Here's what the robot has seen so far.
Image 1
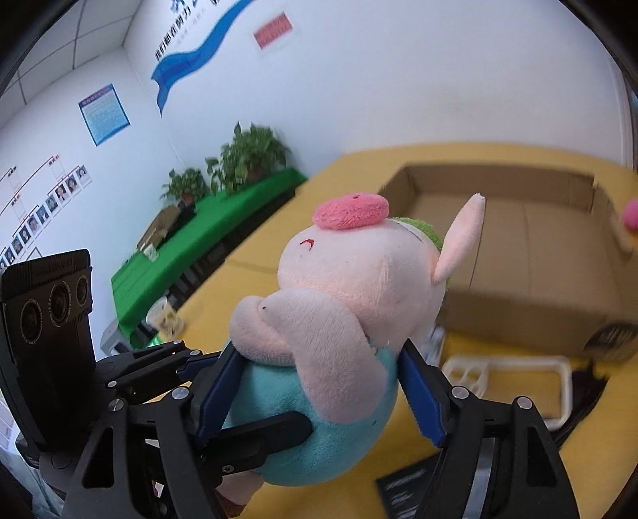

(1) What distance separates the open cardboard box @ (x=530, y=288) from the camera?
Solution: About 227 mm
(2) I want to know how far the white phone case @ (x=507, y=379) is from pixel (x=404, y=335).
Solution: About 187 mm
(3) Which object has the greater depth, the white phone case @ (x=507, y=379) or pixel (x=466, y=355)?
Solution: Pixel (x=466, y=355)
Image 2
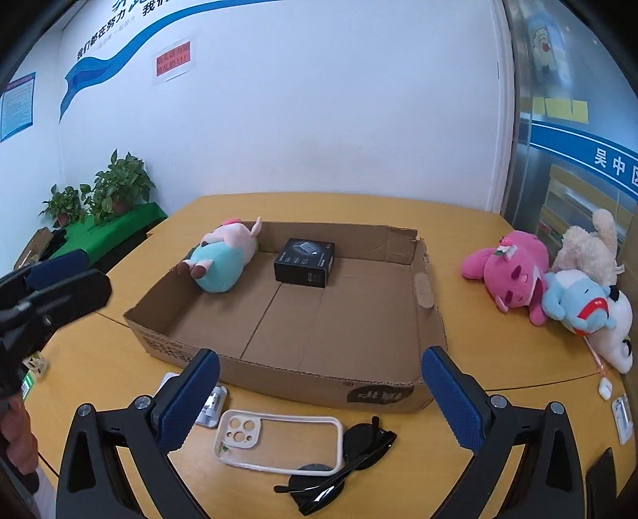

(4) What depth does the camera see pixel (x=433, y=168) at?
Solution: About 794 mm
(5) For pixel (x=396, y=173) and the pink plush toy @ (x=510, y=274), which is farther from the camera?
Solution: Pixel (x=396, y=173)
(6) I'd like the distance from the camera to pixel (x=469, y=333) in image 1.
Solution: About 234 mm
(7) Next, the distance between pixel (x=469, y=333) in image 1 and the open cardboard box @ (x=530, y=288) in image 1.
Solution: About 114 mm
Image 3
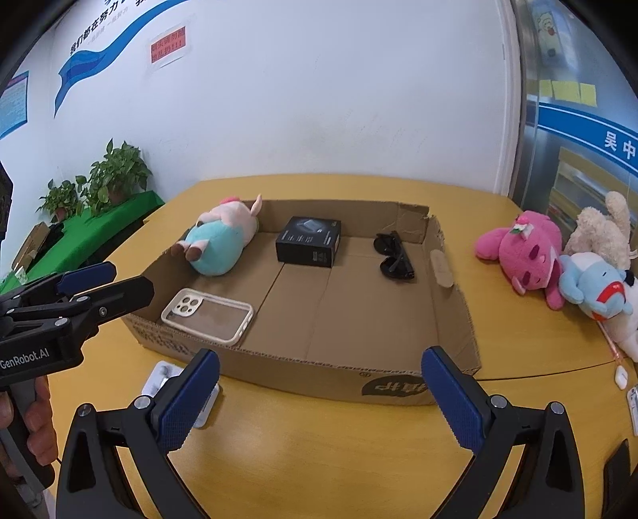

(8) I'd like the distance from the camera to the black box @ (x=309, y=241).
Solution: About 407 mm
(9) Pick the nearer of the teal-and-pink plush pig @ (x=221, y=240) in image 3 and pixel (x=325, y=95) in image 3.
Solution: The teal-and-pink plush pig @ (x=221, y=240) in image 3
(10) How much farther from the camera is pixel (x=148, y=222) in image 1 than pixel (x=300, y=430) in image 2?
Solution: 1562 mm
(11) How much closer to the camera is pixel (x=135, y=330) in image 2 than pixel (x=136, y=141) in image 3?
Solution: 603 mm
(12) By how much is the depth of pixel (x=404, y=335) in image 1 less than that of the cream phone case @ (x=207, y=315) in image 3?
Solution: 239 mm
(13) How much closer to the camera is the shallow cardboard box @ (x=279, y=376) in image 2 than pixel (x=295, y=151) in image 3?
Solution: 617 mm
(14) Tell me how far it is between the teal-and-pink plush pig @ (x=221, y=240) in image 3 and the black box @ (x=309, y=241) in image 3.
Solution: About 145 mm
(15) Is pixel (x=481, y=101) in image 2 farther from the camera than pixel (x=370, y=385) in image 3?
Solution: Yes
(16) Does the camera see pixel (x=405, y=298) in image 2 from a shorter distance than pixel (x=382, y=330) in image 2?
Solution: No
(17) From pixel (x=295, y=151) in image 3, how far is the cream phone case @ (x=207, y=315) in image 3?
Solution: About 753 mm
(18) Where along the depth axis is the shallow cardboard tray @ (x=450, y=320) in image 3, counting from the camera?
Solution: About 269 mm
